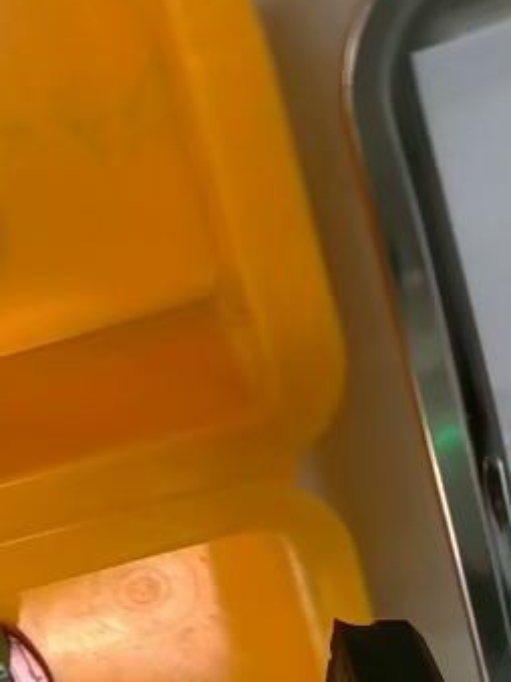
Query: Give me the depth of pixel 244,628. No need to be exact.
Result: 0.28 m
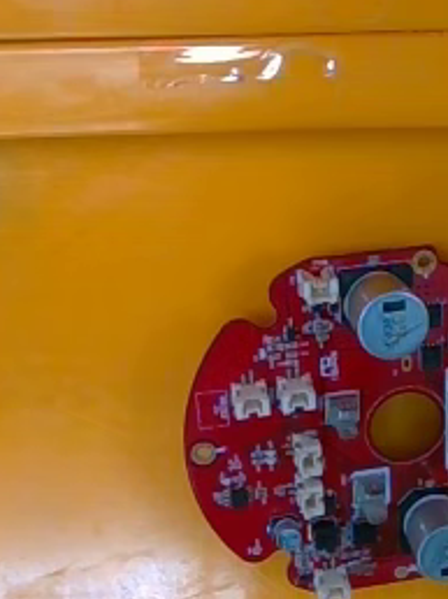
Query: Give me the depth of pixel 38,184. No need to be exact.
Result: 0.22 m
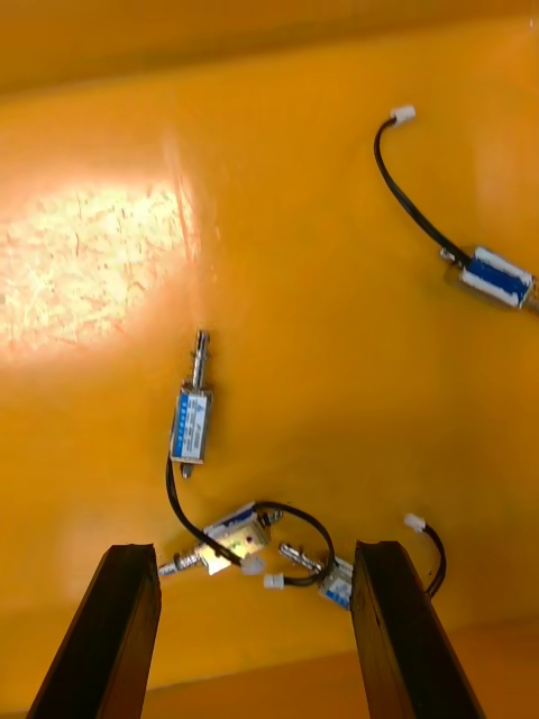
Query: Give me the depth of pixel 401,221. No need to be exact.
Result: 0.18 m
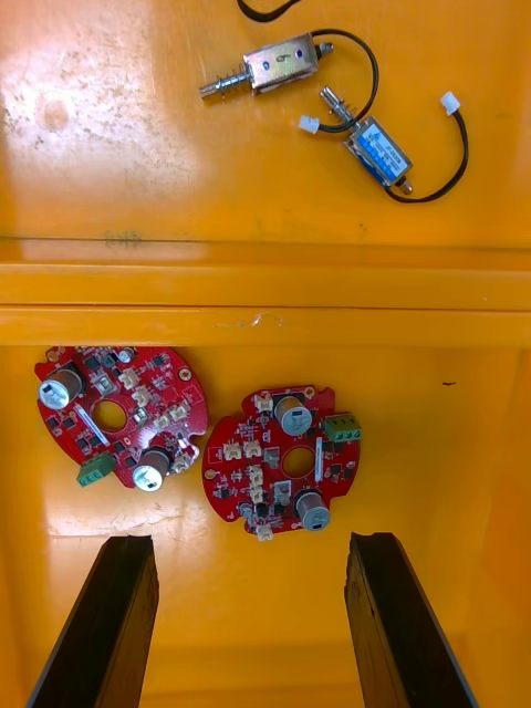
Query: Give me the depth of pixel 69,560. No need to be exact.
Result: 0.26 m
